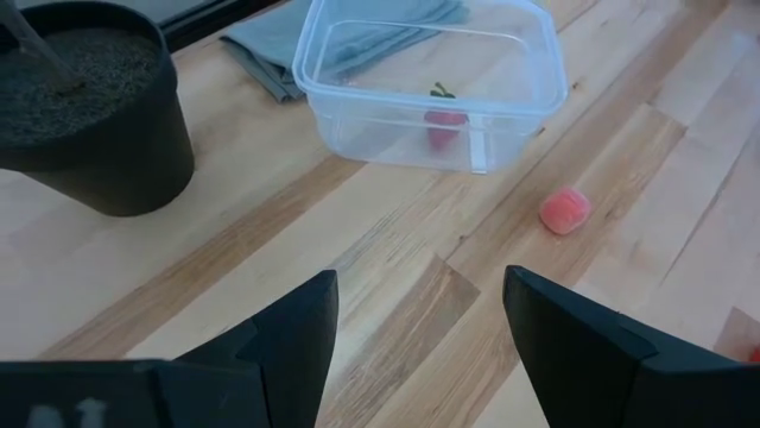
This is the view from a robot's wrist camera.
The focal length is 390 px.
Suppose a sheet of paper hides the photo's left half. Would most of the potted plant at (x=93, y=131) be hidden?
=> yes
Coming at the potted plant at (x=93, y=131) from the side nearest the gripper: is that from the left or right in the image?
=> right
